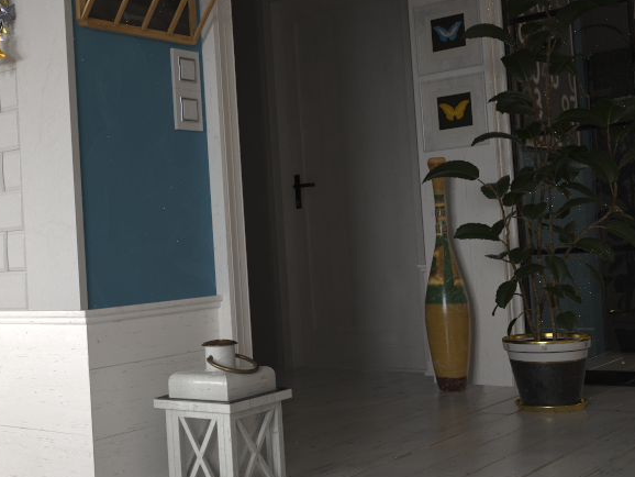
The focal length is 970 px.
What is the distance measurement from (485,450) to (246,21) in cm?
346

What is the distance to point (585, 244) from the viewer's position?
4.08 m

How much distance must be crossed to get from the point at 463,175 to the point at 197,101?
58.7 inches

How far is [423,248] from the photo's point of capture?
5399mm

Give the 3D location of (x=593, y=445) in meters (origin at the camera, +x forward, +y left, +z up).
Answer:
(3.43, -0.93, -0.70)

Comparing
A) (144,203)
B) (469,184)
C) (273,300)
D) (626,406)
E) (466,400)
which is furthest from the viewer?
(273,300)

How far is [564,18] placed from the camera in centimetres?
418

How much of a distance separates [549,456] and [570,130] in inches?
64.3

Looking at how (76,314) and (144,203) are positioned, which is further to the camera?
(144,203)

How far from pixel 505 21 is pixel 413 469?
2590 millimetres

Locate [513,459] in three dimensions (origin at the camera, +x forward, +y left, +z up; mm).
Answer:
(3258, -633, -718)

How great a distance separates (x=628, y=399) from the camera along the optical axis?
4310 millimetres

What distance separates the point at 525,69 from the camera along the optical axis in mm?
4254

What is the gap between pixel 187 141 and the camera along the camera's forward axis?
121 inches

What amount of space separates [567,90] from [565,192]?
2.98 feet

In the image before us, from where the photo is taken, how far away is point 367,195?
5.69m

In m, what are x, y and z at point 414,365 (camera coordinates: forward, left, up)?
(5.53, -0.54, -0.71)

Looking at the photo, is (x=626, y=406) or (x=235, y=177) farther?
(x=626, y=406)

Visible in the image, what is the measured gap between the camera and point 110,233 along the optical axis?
278 cm

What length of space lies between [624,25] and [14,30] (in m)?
2.95

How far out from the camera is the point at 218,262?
313cm

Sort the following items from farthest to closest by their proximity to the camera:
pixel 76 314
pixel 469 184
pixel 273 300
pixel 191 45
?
pixel 273 300, pixel 469 184, pixel 191 45, pixel 76 314

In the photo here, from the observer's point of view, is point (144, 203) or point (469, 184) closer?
point (144, 203)
